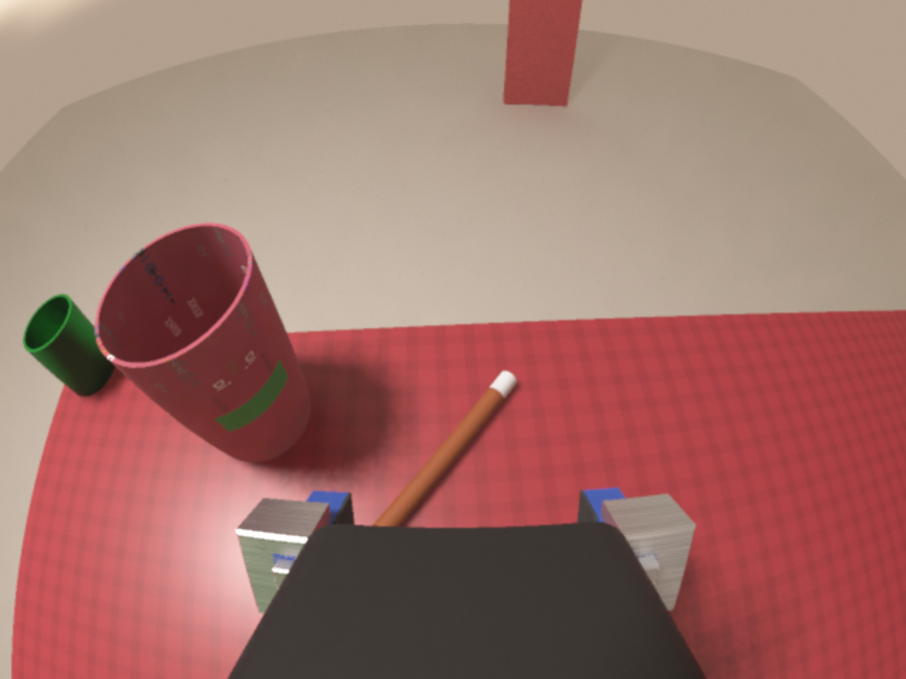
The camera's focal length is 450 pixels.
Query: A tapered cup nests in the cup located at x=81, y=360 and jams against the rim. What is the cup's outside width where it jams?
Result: 5 cm
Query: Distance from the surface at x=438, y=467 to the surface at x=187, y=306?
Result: 16 cm
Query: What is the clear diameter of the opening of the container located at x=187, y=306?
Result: 8 cm
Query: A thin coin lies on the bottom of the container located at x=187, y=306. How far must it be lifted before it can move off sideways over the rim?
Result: 11 cm
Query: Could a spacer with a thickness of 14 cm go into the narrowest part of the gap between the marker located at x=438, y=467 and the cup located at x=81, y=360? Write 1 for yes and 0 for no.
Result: 1
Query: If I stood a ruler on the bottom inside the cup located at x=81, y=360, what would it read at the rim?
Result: 6 cm
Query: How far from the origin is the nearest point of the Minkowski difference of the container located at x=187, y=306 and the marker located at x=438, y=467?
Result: 7 cm
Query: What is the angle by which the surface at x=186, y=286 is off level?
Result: 89°
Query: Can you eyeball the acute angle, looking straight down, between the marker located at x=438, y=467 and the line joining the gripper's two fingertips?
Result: 53°
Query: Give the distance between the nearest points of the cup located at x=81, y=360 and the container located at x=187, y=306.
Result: 10 cm
